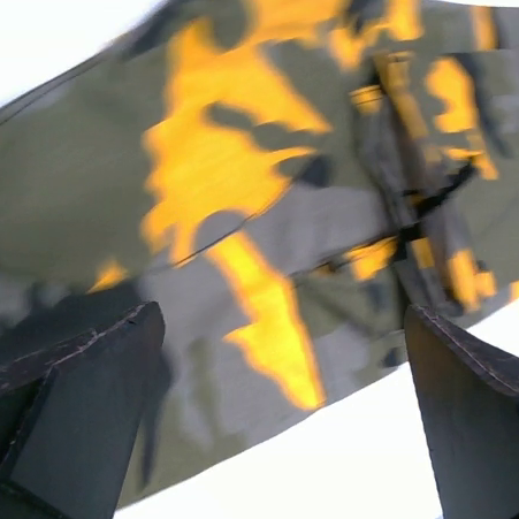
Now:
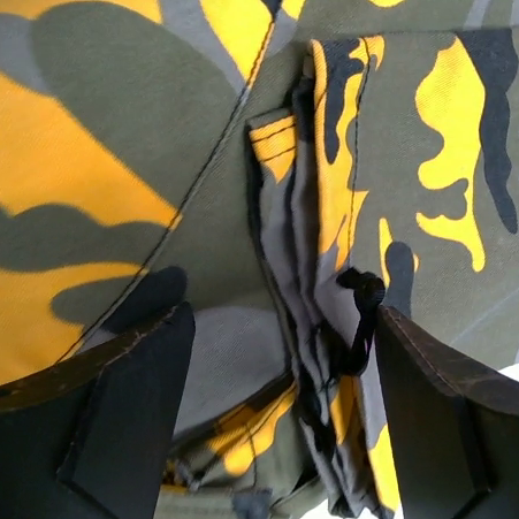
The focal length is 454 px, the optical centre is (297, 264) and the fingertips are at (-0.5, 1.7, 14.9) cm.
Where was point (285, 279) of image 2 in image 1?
[378, 171]
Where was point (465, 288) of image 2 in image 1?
[486, 189]
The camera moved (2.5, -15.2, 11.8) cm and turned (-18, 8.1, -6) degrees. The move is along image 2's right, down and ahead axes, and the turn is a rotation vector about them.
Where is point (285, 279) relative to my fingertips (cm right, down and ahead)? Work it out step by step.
Match in image 1: (378, 171)
Lens distortion: small
Corrected for the turn = (378, 171) rotated by (18, -8.1, 6) degrees = (337, 17)
Disparity in y = 17 - 279 = -262 px
Pixels from centre = 17 - 264 = -247 px
Depth = (focal length × move down - pixels from centre × move ahead) / disparity = (454 × (-15.2) - (-247) × 11.8) / (-262) = (-6900.8 - (-2914.6)) / (-262) = -3986.2 / (-262) = 15.2 cm
Right of the camera = (x - centre x) × depth / focal length = (285 - 297) × 15.2 / 454 = -0.4 cm
Down from the camera = (y - centre y) × depth / focal length = (279 - 264) × 15.2 / 454 = 0.5 cm
From the fingertips = (right, down, depth) - fingertips = (-0.4, 0.5, 15.2) - (-0.5, 1.7, 14.9) = (0.1, -1.2, 0.3) cm
Would closing now pinch that exact spot? maybe
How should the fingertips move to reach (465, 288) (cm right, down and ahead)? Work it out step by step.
Match in image 1: (486, 189)
Lens distortion: small
Corrected for the turn = (486, 189) rotated by (18, -8.1, 6) degrees = (443, 56)
Disparity in y = 56 - 288 = -232 px
Pixels from centre = 56 - 264 = -208 px
Depth = (focal length × move down - pixels from centre × move ahead) / disparity = (454 × (-15.2) - (-208) × 11.8) / (-232) = (-6900.8 - (-2454.4)) / (-232) = -4446.4 / (-232) = 19.2 cm
Right of the camera = (x - centre x) × depth / focal length = (465 - 297) × 19.2 / 454 = 7.1 cm
Down from the camera = (y - centre y) × depth / focal length = (288 - 264) × 19.2 / 454 = 1.0 cm
From the fingertips = (right, down, depth) - fingertips = (7.1, 1.0, 19.2) - (-0.5, 1.7, 14.9) = (7.6, -0.7, 4.3) cm
Would closing now pinch that exact spot? no
